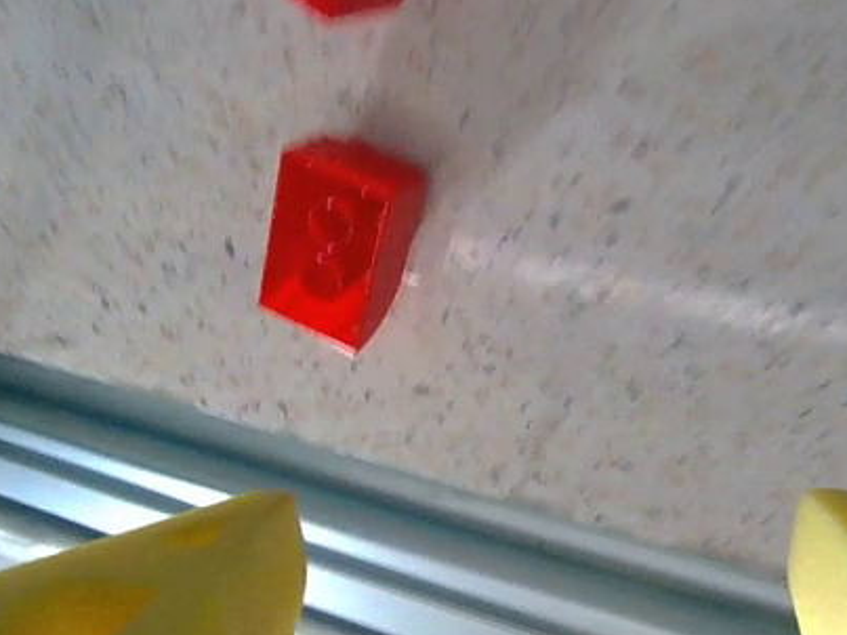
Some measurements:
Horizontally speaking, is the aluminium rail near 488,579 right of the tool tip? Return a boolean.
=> false
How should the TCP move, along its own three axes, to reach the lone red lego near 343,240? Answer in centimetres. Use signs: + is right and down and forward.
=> -4.9, 2.2, 11.6
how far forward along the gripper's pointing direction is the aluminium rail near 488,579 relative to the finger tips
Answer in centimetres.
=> 11.5
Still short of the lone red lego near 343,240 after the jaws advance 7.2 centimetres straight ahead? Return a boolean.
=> true
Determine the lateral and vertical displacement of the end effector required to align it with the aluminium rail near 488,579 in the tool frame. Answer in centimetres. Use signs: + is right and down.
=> -1.6, 14.2
